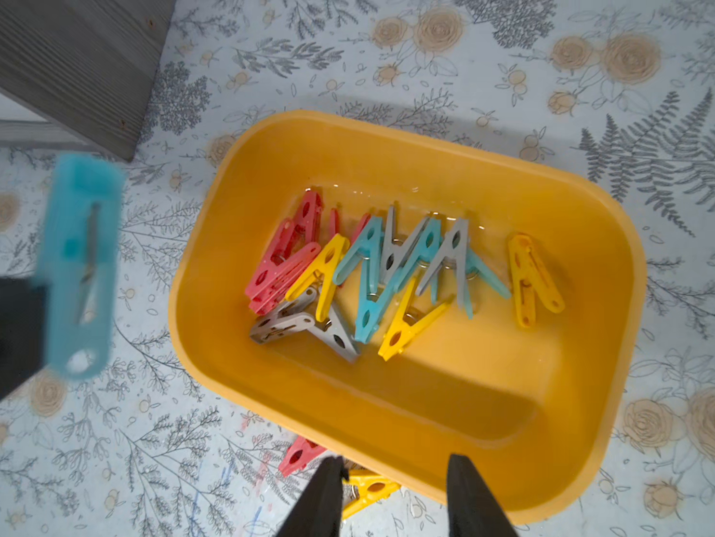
true width of the centre-frame yellow-orange plastic tub @ column 503, row 394	0.165 m
approx. length of the centre-frame yellow-orange plastic tub @ column 503, row 394	0.246 m
